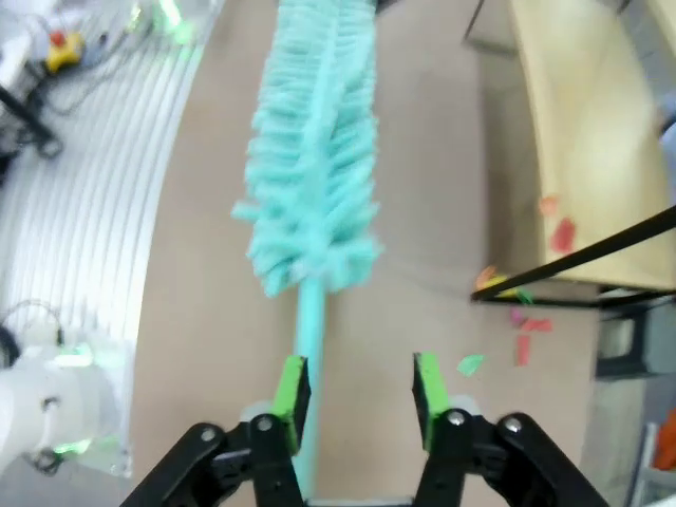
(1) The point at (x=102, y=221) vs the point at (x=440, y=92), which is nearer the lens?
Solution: The point at (x=440, y=92)
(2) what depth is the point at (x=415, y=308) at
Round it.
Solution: Around 42 cm
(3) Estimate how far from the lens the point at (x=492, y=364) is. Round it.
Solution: Around 40 cm
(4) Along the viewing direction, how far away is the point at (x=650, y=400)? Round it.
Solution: Around 102 cm
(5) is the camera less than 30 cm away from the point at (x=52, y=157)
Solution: No
